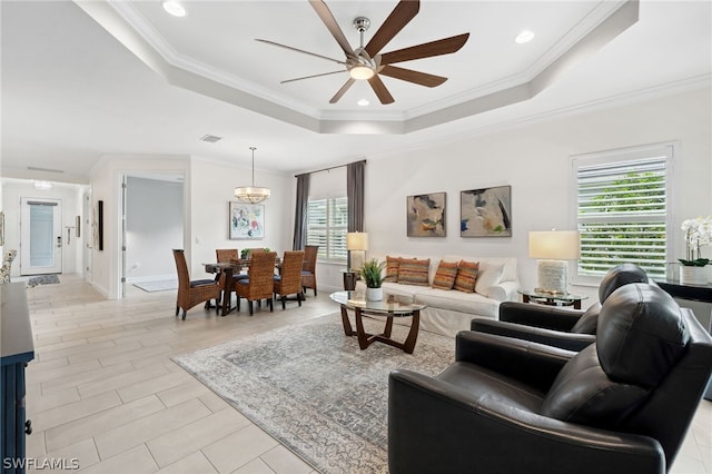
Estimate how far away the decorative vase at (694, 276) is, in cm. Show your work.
Edges: (679, 275), (709, 275)
Actual span ≈ 25.8 cm
Apparent span = 709 − 679 = 30 px
Focal length ≈ 310 px
Distance = focal length × actual span / apparent span = 310 × 25.8 / 30 = 266.6 cm
